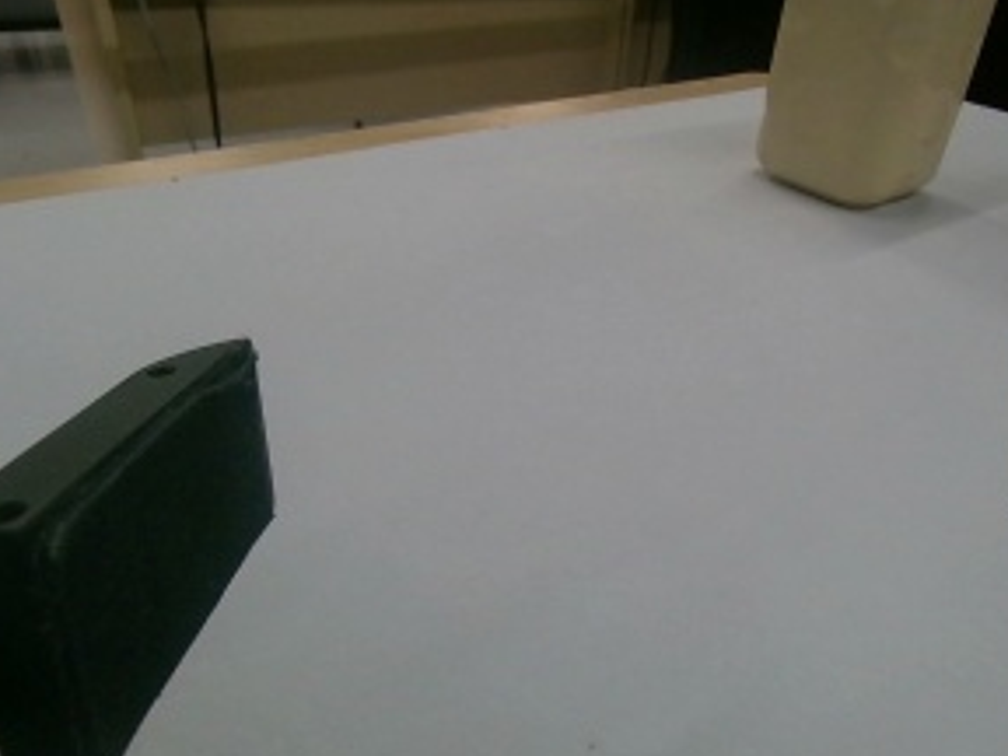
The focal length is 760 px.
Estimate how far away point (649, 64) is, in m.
2.013
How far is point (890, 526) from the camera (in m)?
0.211
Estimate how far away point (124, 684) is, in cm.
6.5
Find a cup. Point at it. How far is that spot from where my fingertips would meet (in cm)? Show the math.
Where the fingertips would meet: pixel (631, 370), depth ≈ 11.2 cm
Cup: pixel (887, 22), depth ≈ 35.6 cm
Forward = object depth - fingertip depth = 35.6 - 11.2 = 24.4 cm
Right of the fingertips ≈ 14.3 cm
Down from the fingertips ≈ -16.0 cm
Distance = √(forward² + right² + down²) = √(24.4² + 14.3² + (-16.0)²) = 32.5 cm
